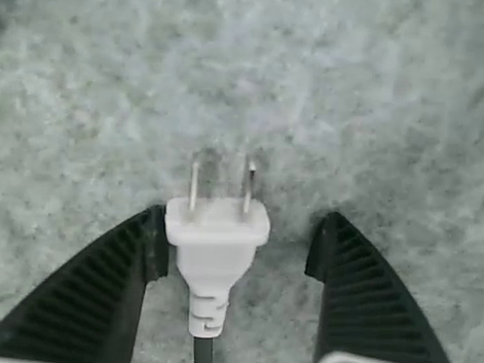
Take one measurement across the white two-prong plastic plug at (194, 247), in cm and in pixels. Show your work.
Real span ≈ 2.1 cm
Edge pixels: (167, 234), (244, 273)
Span in the image = √((244 - 167)² + (273 - 234)²) = 86 px
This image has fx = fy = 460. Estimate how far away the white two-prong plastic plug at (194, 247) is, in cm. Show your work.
Distance from the camera = focal length · real span / span in the image = 460 · 2.1 / 86 = 11.2 cm
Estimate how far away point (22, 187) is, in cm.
11.2
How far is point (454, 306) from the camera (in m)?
0.14
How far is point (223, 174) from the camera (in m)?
0.11
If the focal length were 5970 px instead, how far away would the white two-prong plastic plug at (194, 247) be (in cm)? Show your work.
Distance from the camera = focal length · real span / span in the image = 5970 · 2.1 / 86 = 145.8 cm
